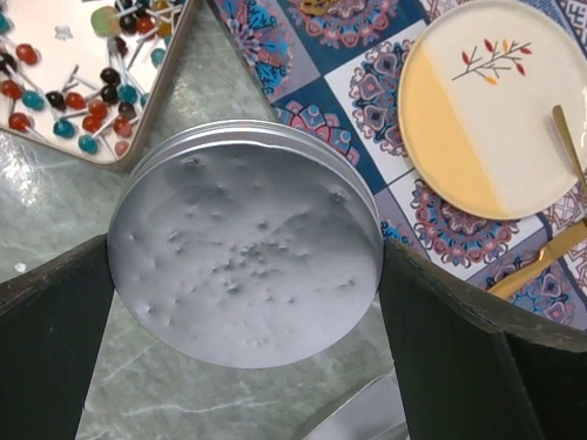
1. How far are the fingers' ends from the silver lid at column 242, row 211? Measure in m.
about 0.024 m
